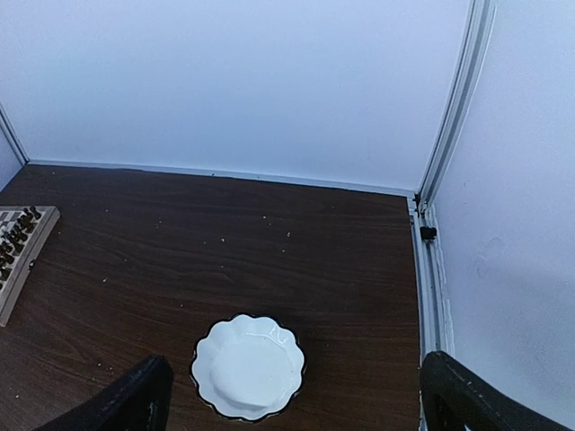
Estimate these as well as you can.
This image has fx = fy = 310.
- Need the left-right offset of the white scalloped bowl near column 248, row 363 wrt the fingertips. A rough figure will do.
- 6 centimetres to the left
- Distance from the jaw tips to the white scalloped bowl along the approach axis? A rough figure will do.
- Approx. 19 centimetres
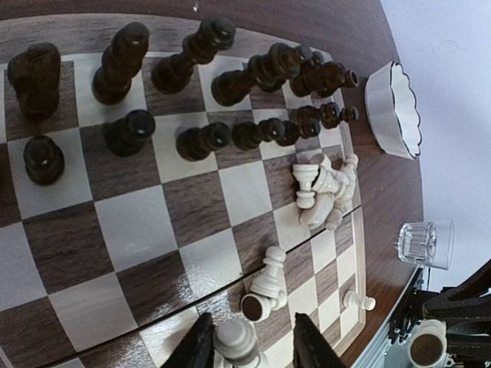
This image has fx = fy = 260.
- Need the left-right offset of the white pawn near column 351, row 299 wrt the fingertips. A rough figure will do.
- 9 centimetres to the right
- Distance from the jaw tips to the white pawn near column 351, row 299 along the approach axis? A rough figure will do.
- Approx. 8 centimetres
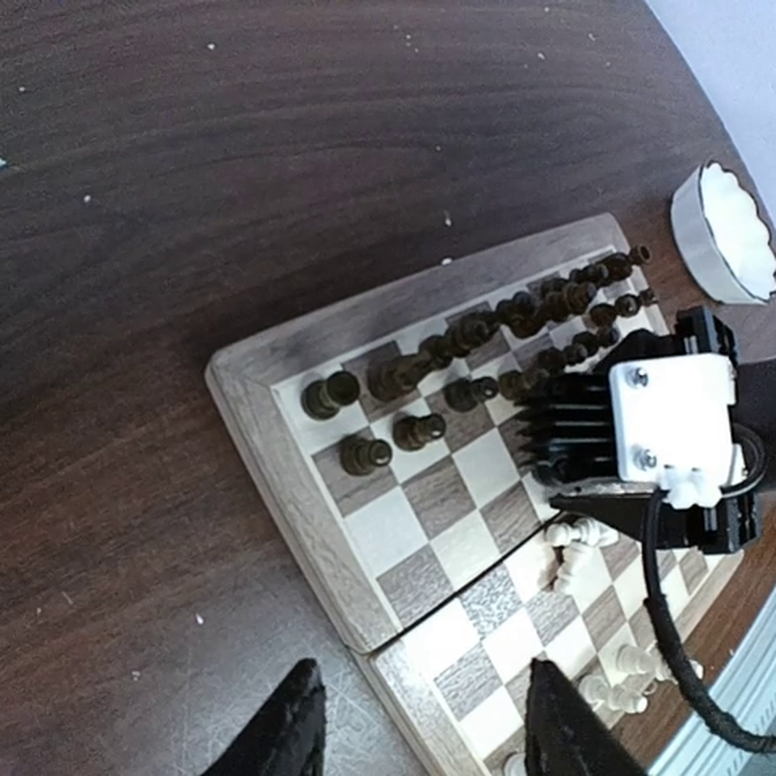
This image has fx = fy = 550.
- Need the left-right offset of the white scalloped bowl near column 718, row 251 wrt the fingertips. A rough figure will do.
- 24 centimetres to the right
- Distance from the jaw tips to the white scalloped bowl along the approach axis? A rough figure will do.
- Approx. 35 centimetres
